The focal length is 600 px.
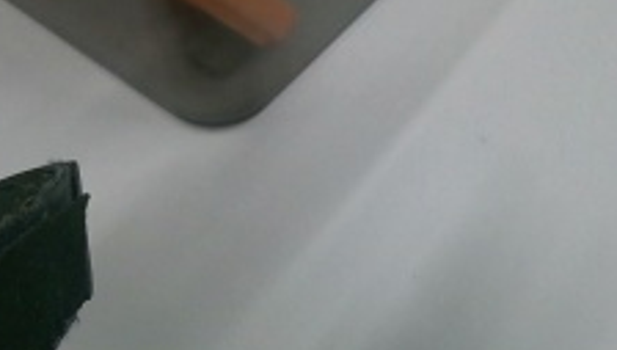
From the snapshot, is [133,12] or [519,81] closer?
[133,12]

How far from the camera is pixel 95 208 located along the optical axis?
7.04 inches

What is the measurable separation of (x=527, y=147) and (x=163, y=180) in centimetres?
11.4

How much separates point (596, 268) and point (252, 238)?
0.322 feet

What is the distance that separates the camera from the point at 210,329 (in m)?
0.161

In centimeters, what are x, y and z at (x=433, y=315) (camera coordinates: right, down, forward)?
(3.4, 3.8, 16.2)

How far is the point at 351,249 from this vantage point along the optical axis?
0.563 feet

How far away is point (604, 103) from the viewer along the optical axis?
197mm

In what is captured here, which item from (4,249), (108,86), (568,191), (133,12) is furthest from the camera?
(108,86)

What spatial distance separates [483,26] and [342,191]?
0.284ft

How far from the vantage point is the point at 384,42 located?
211mm

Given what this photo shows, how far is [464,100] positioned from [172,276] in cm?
10.8

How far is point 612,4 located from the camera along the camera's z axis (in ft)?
0.723

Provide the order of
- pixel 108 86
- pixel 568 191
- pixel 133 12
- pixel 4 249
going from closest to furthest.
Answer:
1. pixel 4 249
2. pixel 133 12
3. pixel 568 191
4. pixel 108 86

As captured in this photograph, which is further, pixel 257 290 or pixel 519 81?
pixel 519 81

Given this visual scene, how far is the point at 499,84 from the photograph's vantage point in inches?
7.91

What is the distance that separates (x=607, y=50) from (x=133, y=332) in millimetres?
182

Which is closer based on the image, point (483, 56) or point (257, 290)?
point (257, 290)

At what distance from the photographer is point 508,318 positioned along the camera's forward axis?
161 mm

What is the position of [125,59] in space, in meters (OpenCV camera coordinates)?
(-0.058, -0.037, 0.189)

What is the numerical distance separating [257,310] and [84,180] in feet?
0.223

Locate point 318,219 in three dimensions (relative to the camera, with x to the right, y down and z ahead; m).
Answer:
(0.003, 0.013, 0.176)

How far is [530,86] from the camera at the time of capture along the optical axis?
0.201 metres
